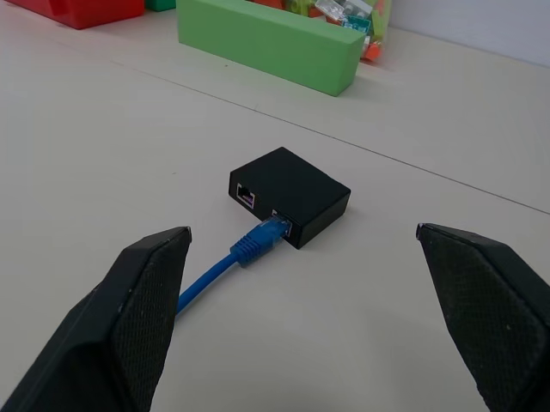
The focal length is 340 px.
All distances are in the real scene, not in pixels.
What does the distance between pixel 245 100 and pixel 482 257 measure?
253mm

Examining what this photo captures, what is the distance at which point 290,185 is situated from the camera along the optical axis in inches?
7.41

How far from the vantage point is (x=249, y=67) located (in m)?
0.343

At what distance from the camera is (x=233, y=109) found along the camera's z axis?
0.280 metres

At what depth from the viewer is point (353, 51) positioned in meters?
0.306

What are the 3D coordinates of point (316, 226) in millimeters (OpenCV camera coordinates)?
(24, 11, 180)

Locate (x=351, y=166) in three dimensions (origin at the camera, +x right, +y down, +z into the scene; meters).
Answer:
(0.057, -0.029, 0.243)

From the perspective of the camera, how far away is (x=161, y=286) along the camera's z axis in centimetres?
7.7

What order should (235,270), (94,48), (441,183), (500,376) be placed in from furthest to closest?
1. (94,48)
2. (441,183)
3. (235,270)
4. (500,376)

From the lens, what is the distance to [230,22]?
32.5 centimetres

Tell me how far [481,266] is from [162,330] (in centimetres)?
7.2

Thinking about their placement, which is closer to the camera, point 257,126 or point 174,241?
point 174,241

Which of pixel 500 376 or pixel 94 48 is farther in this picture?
pixel 94 48

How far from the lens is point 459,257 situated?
3.16 inches

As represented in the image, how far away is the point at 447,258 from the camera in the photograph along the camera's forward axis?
0.284 ft

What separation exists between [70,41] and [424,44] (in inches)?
18.45

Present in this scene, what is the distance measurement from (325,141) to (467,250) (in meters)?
0.195

